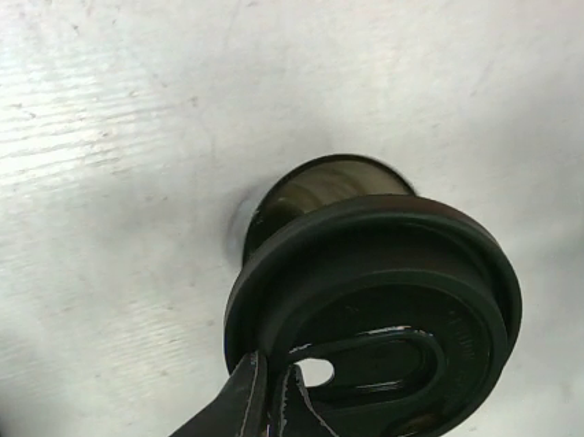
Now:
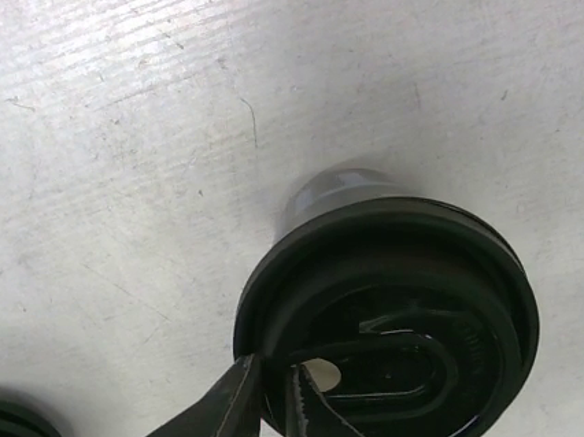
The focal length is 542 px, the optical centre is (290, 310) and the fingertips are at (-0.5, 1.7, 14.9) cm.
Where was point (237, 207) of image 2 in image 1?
[194, 214]
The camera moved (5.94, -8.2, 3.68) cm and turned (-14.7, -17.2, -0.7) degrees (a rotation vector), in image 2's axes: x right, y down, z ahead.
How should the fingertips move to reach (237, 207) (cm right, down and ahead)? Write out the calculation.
Same point in image 1: (194, 214)
Lens distortion: small
With the camera's turn undone = (194, 214) rotated by (14.7, 17.2, 0.7) degrees = (360, 60)
Shift in y = 60 - 207 = -147 px
Pixels from centre = 60 - 310 = -250 px
Depth = (focal length * move down - pixels from centre * move ahead) / shift = (542 * (-8.2) - (-250) * 3.68) / (-147) = (-4444.4 - (-920)) / (-147) = -3524.4 / (-147) = 24.0 cm
Right of the camera = (x - centre x) * depth / focal length = (237 - 290) * 24.0 / 542 = -2.3 cm
Down from the camera = (y - centre y) * depth / focal length = (207 - 310) * 24.0 / 542 = -4.6 cm
From the fingertips = (right, down, depth) - fingertips = (-2.3, -4.6, 24.0) - (-0.5, 1.7, 14.9) = (-1.8, -6.3, 9.1) cm
Between the fingers? no
